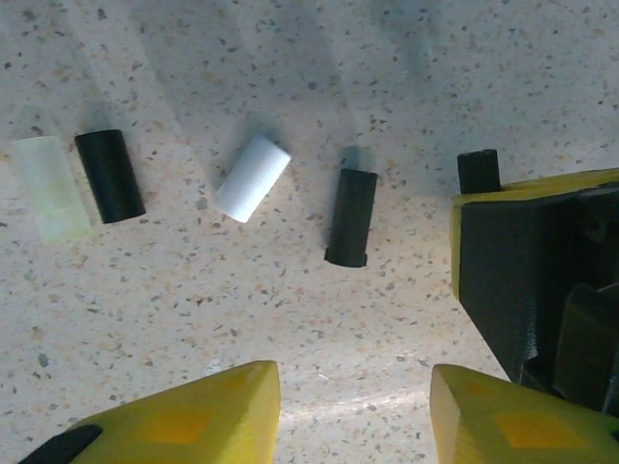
If the black cap located at <110, 175> and the white cap located at <253, 180> were packed in a box in reverse order from how the photo shows them, which side would the black cap located at <110, 175> be on, left or right?
Answer: right
Numbering the items starting from the image's right edge, which gets number 1, the white cap located at <253, 180> or the black cap located at <110, 175>?
Answer: the white cap
